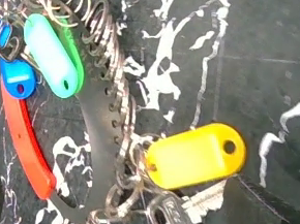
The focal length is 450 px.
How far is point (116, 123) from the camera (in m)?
0.219
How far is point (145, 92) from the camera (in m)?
0.211
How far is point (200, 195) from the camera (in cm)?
19.7
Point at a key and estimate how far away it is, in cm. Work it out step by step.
Pixel: (195, 155)
Edges: (187, 130), (204, 183)
Size in the image = sqrt((204 - 187)**2 + (183 - 130)**2) = 56 px
True size ~ 2.4 cm
Distance from the camera = focal length * true size / size in the image = 450 * 2.4 / 56 = 19.3 cm
